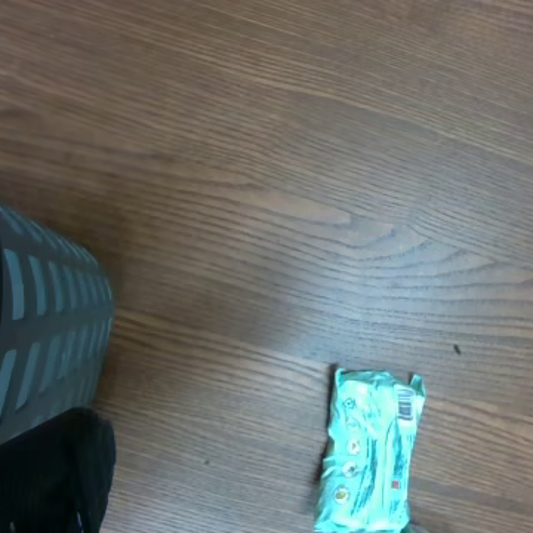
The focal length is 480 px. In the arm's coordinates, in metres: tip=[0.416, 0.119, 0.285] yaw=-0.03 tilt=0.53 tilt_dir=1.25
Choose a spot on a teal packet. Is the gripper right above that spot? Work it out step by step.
Teal packet: pixel (375, 401)
Going straight down, the gripper lands at: (273, 327)
Gap right in the picture ≈ 0.078 m
Gap up in the picture ≈ -0.055 m
Picture right, in the arm's axes = (cos(yaw), sin(yaw)) = (cos(-0.03), sin(-0.03)) = (1.000, -0.030)
Picture up, in the arm's axes = (-sin(yaw), cos(yaw)) = (0.030, 1.000)
Move = gap right × picture right + gap up × picture up = 0.078 × (1.000, -0.030) + (-0.055) × (0.030, 1.000) = (0.076, -0.057) m
New position = tip + move = (0.416, 0.119) + (0.076, -0.057) = (0.492, 0.062) m
Length of the move = √(0.076² + (-0.057)²) = 0.095 m
Lined up (within 0.02 m)? 0.095 ≥ 0.02, so no
